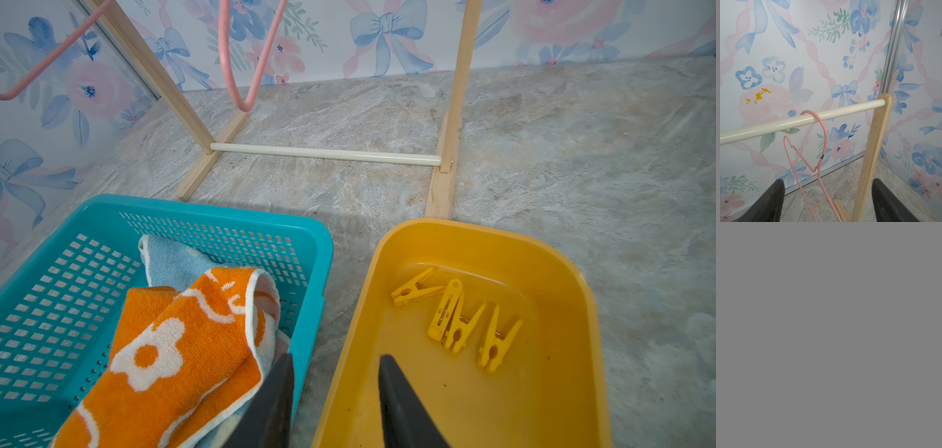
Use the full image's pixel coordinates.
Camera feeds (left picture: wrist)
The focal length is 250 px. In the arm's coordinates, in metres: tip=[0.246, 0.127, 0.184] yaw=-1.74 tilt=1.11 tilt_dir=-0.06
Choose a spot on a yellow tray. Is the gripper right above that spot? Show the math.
Yellow tray: pixel (543, 407)
Spot straight below the gripper: (383, 400)
Error right in the image ≈ 0.127 m
Error up in the image ≈ -0.005 m
Image right, in the arm's axes = (cos(yaw), sin(yaw)) = (cos(-1.74), sin(-1.74)) = (-0.168, -0.986)
Image up, in the arm's axes = (-sin(yaw), cos(yaw)) = (0.986, -0.168)
Move = error right × image right + error up × image up = 0.127 × (-0.168, -0.986) + (-0.005) × (0.986, -0.168) = (-0.026, -0.124) m
Target = tip + move = (0.246, 0.127) + (-0.026, -0.124) = (0.220, 0.003) m
Distance to move = √((-0.026)² + (-0.124)²) = 0.127 m
Lined up (within 0.02 m)? 0.127 ≥ 0.02, so no
